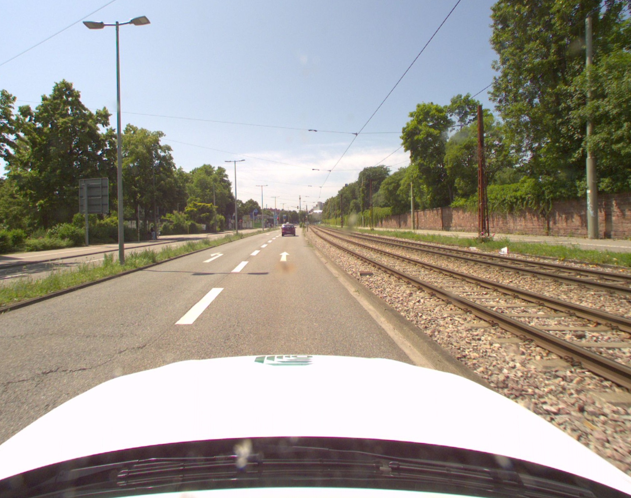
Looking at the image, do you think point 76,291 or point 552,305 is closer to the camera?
point 552,305

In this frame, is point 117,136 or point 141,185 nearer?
point 117,136

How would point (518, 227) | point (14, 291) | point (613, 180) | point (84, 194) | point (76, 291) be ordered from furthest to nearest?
point (84, 194) → point (518, 227) → point (613, 180) → point (76, 291) → point (14, 291)

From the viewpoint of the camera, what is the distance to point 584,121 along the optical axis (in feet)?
57.0

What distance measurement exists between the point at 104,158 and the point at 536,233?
4741 centimetres

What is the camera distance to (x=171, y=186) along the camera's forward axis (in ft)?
137

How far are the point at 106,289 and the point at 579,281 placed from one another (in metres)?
10.0

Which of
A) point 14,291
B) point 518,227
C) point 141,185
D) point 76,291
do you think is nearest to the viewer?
point 14,291

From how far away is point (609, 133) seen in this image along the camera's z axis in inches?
650

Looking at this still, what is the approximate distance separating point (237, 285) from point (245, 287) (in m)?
0.38

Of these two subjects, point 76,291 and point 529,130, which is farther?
point 529,130

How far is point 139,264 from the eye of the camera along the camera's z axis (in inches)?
476

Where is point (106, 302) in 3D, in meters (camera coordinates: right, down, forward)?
(-3.98, 1.00, 6.45)

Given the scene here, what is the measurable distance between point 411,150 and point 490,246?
2237 cm

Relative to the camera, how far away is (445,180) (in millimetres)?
38099

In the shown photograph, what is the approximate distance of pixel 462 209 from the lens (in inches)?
1288

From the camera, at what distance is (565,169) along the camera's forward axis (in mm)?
20100

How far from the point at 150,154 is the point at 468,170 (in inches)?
1435

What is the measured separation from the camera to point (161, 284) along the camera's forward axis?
8.53 metres

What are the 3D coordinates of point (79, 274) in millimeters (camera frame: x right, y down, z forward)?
(-6308, 678, 8926)

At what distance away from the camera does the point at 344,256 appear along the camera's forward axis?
15.1 metres

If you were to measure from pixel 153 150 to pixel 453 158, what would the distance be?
36683mm

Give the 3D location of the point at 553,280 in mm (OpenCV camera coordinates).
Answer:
(5019, 627, 8336)
